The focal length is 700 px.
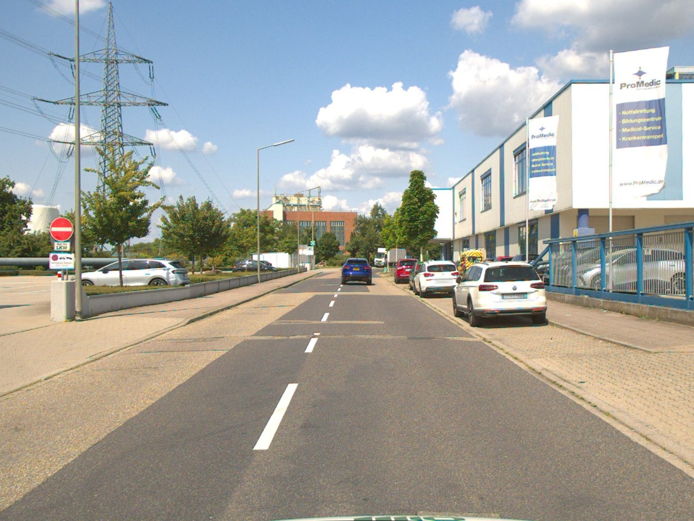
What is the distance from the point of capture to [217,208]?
3909 cm

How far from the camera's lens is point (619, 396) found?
26.7ft

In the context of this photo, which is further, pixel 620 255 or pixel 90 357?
pixel 620 255

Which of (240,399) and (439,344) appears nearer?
(240,399)

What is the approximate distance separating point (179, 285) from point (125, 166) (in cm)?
569

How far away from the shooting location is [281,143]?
4602 cm

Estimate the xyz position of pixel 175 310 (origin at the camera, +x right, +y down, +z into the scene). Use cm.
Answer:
(-511, 142, 2115)

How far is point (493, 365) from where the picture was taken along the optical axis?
10.3m

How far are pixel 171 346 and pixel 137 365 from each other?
2.25m

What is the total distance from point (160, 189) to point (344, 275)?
60.3 ft

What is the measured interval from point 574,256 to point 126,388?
16.7 metres

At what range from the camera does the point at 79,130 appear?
17.7 m

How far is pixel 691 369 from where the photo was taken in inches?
356

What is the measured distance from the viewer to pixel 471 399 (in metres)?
7.74

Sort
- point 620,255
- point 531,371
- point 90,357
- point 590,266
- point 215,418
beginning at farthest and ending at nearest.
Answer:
point 590,266 > point 620,255 > point 90,357 > point 531,371 > point 215,418

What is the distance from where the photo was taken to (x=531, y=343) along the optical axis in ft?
43.1

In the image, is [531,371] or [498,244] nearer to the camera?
[531,371]

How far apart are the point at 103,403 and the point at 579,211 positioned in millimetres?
34180

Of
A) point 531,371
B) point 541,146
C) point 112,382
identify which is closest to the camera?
point 112,382

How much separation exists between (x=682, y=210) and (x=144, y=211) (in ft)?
103

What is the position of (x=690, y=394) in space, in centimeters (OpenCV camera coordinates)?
(385, 143, 773)

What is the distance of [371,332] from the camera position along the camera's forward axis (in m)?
14.7

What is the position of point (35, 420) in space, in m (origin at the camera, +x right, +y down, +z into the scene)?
(-3.05, 1.49, 6.99)
